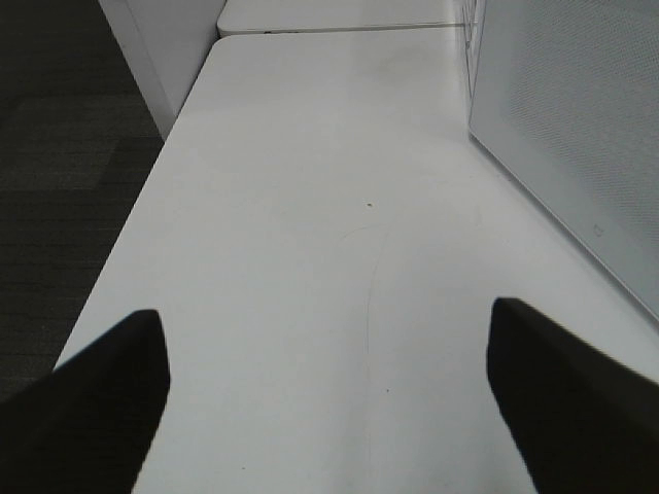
**Question:** Pixel (93, 224) is how far from the camera? Answer in centimeters. Tell me briefly.
**Answer:** That's 162.1 centimeters.

**Question:** Pixel (628, 98) is how far from the camera? Answer in centimeters. Tell me briefly.
**Answer:** That's 32.4 centimeters.

**Question:** Pixel (520, 198) is how far from the camera? Answer in centimeters. Tell me briefly.
**Answer:** That's 48.6 centimeters.

**Question:** Pixel (266, 235) is how far from the camera? Answer in centimeters. Tell me briefly.
**Answer:** That's 49.3 centimeters.

**Question:** Pixel (84, 133) is how far from the camera? Answer in centimeters. Tell me briefly.
**Answer:** That's 197.0 centimeters.

**Question:** Pixel (196, 260) is how far from the camera? Answer in centimeters. Tell me briefly.
**Answer:** That's 48.2 centimeters.

**Question:** Where along the depth axis is pixel (57, 289), counting from the camera? Answer in centimeters. Tell me briefly.
**Answer:** Looks like 146.0 centimeters.

